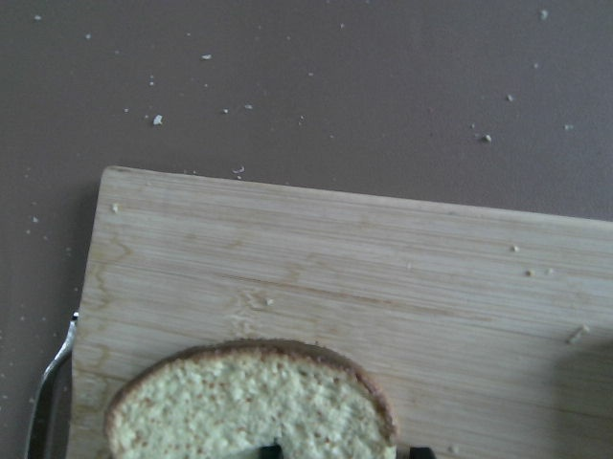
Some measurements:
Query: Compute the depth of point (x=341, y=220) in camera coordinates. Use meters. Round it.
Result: around 0.17 m
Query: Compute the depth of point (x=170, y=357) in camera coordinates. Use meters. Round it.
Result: around 0.17 m
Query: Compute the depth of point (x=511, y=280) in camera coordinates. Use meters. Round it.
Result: around 0.16 m
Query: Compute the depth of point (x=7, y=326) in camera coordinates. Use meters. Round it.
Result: around 0.21 m
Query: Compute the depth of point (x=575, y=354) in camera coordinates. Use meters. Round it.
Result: around 0.15 m
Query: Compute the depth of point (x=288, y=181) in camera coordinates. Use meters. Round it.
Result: around 0.19 m
